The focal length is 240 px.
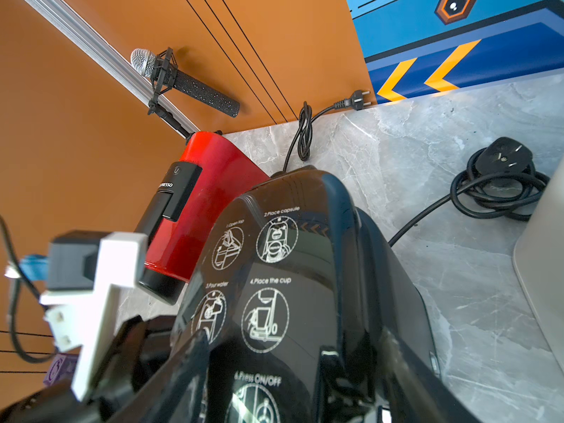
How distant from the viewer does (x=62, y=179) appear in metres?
0.606

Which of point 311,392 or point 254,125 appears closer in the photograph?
point 311,392

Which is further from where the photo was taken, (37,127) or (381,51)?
(37,127)

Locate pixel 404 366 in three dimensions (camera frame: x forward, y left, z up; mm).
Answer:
(70, -37, -43)

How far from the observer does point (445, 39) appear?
0.345 m

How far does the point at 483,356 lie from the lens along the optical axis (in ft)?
0.730

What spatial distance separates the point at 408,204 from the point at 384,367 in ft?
0.973

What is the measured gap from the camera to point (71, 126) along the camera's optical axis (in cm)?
61.4

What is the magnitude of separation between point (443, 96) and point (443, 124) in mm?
62

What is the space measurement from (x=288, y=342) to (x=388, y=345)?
0.035 metres

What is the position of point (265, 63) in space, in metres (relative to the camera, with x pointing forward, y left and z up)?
(0.497, 0.033, 0.291)

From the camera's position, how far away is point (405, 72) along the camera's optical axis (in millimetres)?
406

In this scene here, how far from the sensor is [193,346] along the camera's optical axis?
8.6 centimetres

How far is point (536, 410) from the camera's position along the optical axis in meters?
0.192

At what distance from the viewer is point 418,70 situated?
0.396m

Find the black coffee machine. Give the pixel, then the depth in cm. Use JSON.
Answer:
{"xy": [292, 264], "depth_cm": 11.0}

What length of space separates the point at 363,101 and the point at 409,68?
99 mm

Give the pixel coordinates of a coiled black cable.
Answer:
(499,182)

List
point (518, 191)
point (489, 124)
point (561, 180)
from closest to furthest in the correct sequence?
point (561, 180) < point (518, 191) < point (489, 124)
